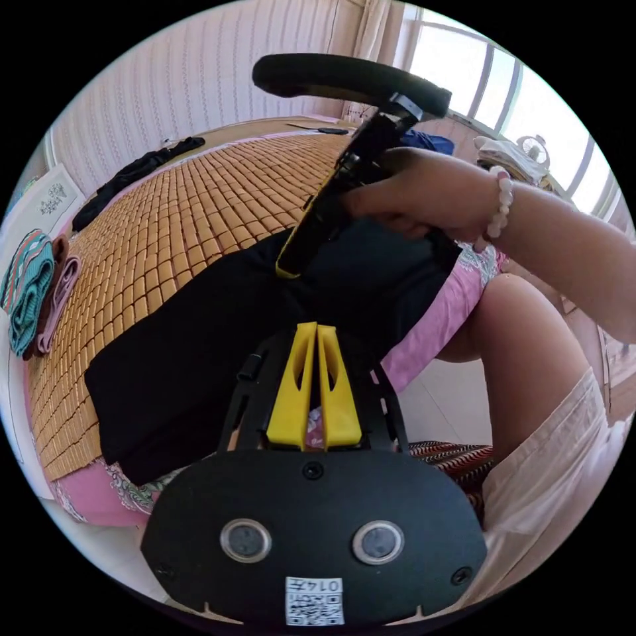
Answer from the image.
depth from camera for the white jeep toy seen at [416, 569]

I can't spot any white jeep toy.

Can you see the pink sheet? True or false?

True.

What is the true 3D distance from the black long pants seen at [199, 344] to the spot at [465, 343]?

About 20.3 inches.

what is distance between the spot at [444, 400] and the spot at [175, 366]

Straight line: 41.3 inches.

